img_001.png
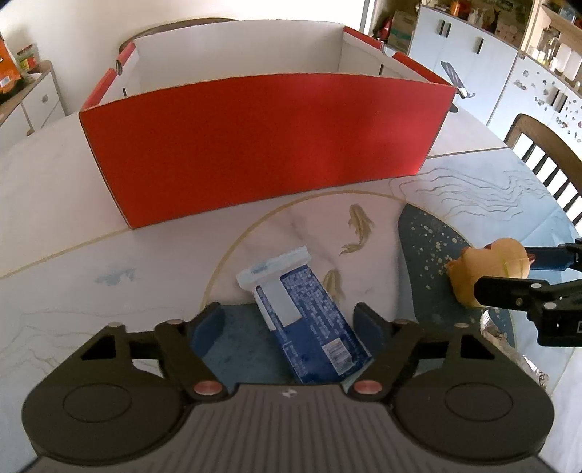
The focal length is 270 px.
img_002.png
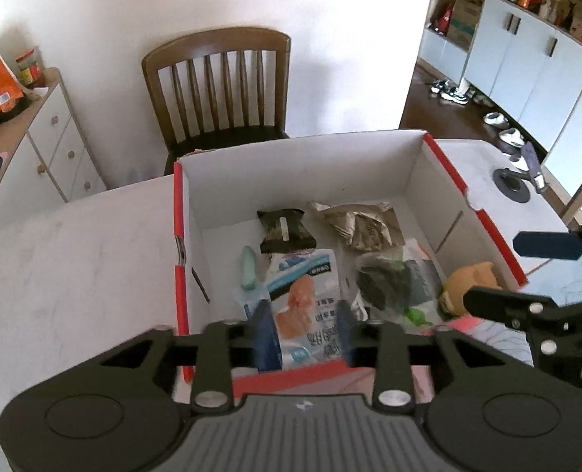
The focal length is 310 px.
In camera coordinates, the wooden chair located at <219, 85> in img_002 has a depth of 916 millimeters.
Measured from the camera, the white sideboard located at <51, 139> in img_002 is 636 millimeters away.
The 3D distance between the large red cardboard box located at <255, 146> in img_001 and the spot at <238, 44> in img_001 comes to 205 millimeters.
